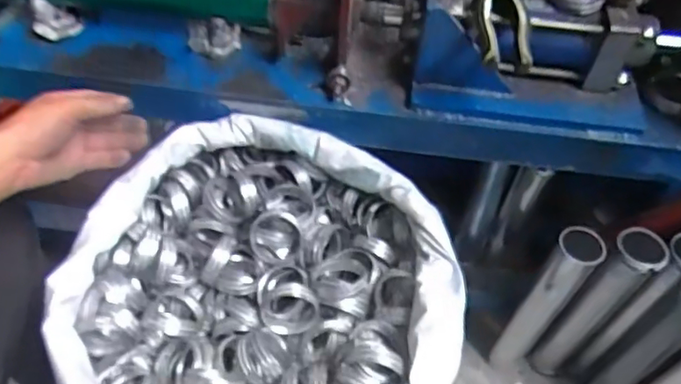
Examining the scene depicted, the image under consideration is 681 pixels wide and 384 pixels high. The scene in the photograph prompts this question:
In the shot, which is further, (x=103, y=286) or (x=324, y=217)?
(x=324, y=217)

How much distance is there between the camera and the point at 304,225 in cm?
61.4

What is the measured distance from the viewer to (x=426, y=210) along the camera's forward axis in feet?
1.90

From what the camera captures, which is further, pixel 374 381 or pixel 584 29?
pixel 584 29

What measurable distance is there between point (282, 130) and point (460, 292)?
27.0cm

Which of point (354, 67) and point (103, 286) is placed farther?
point (354, 67)

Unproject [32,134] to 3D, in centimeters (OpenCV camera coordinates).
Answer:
(-26.8, -5.0, 48.4)

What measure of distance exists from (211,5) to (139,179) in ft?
0.72

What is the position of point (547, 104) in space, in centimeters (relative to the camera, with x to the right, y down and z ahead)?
(22.3, -9.5, 63.8)

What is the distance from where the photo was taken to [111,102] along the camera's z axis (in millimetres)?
536

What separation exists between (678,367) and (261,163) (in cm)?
60.7

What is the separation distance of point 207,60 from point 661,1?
1.810 ft

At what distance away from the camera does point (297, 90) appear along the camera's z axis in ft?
2.16

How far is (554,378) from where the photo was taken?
0.98 metres

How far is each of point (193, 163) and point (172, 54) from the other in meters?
0.14

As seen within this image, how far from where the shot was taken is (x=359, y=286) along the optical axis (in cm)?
57.2

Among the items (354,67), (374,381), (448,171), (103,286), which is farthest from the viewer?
(448,171)

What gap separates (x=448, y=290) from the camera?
1.731ft

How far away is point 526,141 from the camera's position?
2.091 feet

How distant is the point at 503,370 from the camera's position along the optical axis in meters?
0.99

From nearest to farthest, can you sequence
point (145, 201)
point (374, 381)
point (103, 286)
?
point (374, 381) → point (103, 286) → point (145, 201)

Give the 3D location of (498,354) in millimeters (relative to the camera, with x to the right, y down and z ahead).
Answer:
(269, 277, 987)

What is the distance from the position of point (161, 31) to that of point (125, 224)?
0.25 metres
